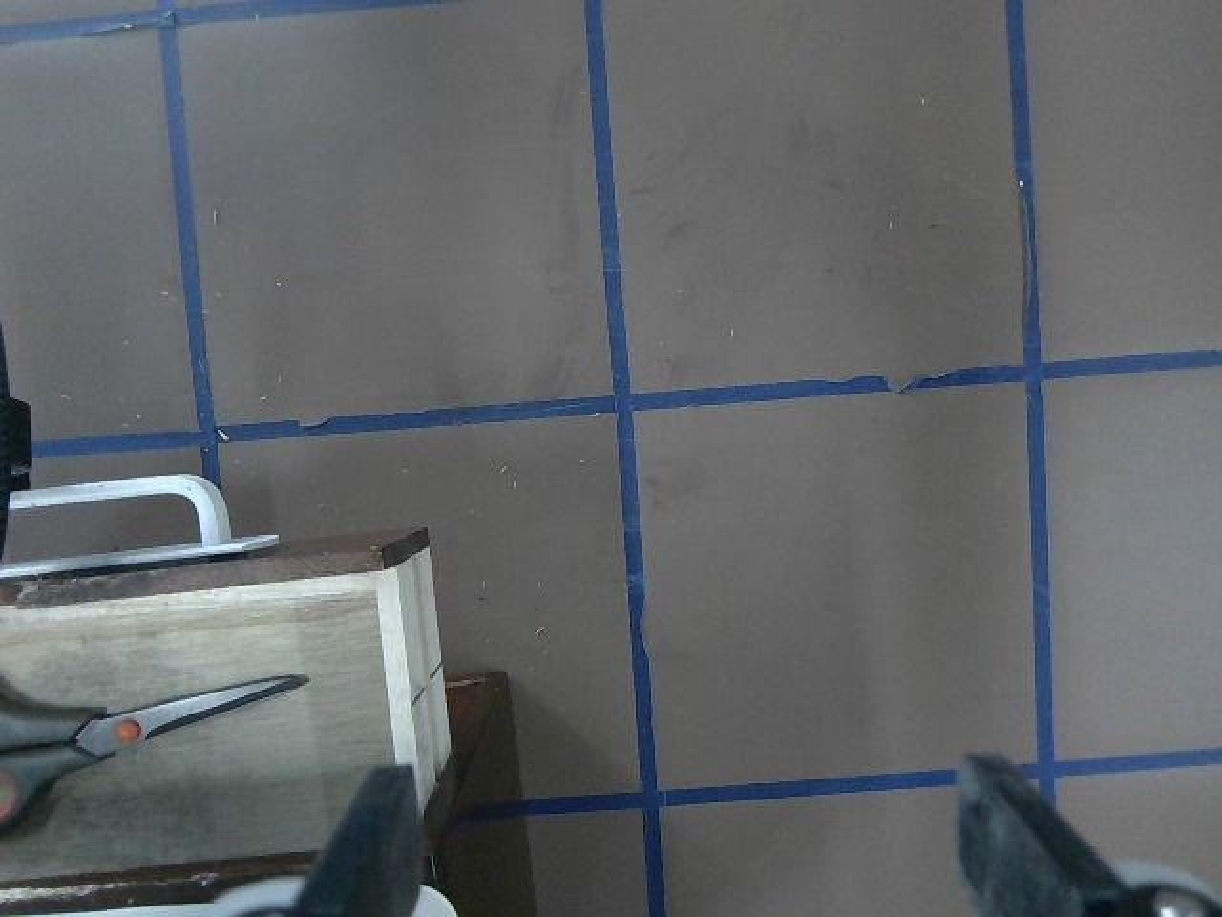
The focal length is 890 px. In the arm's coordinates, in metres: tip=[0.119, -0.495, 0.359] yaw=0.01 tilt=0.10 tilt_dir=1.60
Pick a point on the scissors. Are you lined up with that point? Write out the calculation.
Scissors: pixel (48, 744)
Where the gripper would land: (643, 554)
Error right in the image ≈ -0.269 m
Error up in the image ≈ -0.065 m
Image right, in the arm's axes = (cos(yaw), sin(yaw)) = (cos(0.01), sin(0.01)) = (1.000, 0.010)
Image up, in the arm's axes = (-sin(yaw), cos(yaw)) = (-0.010, 1.000)
Move = error right × image right + error up × image up = -0.269 × (1.000, 0.010) + (-0.065) × (-0.010, 1.000) = (-0.268, -0.068) m
Goal = tip + move = (0.119, -0.495) + (-0.268, -0.068) = (-0.149, -0.563) m
Length of the move = √((-0.268)² + (-0.068)²) = 0.276 m
Lined up (within 0.02 m)? 0.276 ≥ 0.02, so no
